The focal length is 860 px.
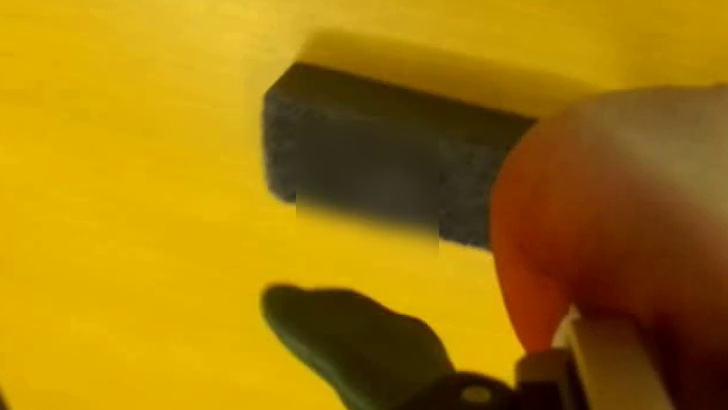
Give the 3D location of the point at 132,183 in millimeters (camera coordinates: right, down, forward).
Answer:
(-104, -10, 414)

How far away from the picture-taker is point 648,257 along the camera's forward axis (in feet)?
0.429

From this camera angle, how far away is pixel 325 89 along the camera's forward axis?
0.323m

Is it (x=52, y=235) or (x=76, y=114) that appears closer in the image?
(x=76, y=114)

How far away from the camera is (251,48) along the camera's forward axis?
34.3cm

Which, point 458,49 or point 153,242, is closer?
point 458,49

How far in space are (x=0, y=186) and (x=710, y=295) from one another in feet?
1.278

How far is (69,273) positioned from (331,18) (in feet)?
0.754

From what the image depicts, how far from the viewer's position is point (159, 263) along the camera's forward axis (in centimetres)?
44.5

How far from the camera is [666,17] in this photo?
0.917ft

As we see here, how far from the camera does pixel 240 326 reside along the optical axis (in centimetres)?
46.0

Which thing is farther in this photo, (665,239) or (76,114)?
(76,114)

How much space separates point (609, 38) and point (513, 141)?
49mm

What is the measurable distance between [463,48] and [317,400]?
0.802 ft

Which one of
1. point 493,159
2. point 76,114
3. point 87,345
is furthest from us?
point 87,345

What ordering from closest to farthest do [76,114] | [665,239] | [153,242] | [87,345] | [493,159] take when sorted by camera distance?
1. [665,239]
2. [493,159]
3. [76,114]
4. [153,242]
5. [87,345]

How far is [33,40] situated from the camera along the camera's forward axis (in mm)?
377

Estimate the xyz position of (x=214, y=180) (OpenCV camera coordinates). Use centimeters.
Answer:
(-6.5, -1.1, 39.6)

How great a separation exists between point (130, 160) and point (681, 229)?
31.4 cm

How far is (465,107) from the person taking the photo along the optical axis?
32.1cm

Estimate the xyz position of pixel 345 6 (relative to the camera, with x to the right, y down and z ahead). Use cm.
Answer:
(-0.6, -7.2, 31.7)

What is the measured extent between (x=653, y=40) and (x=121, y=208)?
26.1cm

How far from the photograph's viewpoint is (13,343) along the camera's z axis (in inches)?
21.02
